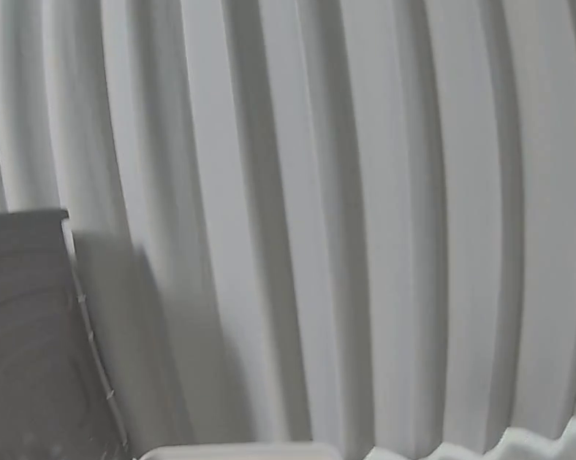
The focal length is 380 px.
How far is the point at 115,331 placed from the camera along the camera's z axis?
95.7cm

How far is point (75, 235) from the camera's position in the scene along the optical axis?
920 mm

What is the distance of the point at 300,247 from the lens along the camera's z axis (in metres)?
0.934

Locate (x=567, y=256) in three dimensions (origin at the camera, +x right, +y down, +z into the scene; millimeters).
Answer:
(708, 31, 834)

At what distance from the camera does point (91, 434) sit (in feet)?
2.352

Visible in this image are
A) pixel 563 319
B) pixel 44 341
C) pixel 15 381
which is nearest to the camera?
pixel 15 381

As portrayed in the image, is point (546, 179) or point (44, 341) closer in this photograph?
point (44, 341)

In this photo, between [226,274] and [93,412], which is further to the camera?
[226,274]

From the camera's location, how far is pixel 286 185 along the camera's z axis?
937 millimetres

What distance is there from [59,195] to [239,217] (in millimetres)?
542

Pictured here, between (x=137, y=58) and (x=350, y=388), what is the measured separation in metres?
0.985

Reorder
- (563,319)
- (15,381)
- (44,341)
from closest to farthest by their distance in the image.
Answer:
(15,381) < (44,341) < (563,319)

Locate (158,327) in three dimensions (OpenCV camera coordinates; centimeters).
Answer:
(-34.0, 24.3, 94.4)

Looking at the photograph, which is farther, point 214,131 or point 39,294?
point 214,131

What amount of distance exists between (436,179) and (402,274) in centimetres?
24.3

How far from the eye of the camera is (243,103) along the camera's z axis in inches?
34.86

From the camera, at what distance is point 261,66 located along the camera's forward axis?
915 mm

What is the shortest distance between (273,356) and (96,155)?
2.298 ft

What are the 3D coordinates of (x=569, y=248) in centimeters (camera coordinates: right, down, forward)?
(71.0, 1.0, 83.1)

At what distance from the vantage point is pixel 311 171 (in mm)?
888

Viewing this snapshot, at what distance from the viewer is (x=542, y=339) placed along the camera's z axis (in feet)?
2.862

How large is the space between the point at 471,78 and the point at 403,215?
36.8cm

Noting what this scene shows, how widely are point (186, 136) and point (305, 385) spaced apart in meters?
0.731
